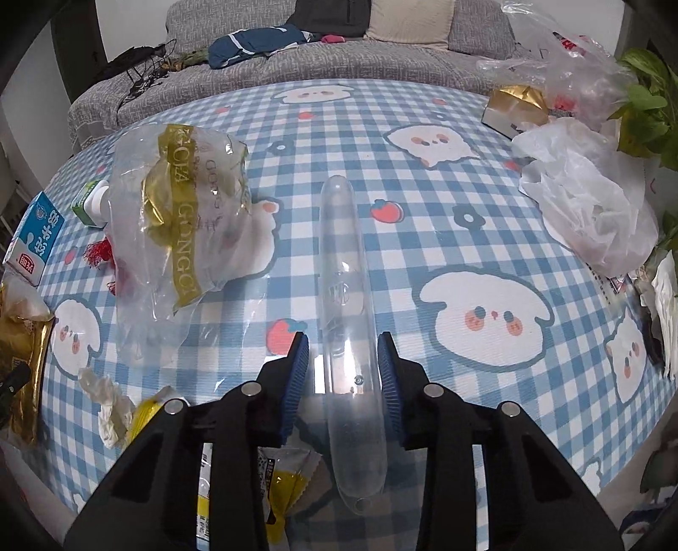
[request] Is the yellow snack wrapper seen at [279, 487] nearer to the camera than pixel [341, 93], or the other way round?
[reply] yellow snack wrapper seen at [279, 487]
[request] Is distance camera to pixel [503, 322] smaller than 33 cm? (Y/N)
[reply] Y
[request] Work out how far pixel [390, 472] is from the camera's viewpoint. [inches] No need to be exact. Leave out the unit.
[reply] 4
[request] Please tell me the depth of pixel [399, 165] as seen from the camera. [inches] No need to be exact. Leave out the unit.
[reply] 9
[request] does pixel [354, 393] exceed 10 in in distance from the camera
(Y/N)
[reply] N
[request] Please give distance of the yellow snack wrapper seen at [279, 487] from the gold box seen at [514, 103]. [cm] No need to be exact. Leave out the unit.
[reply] 45
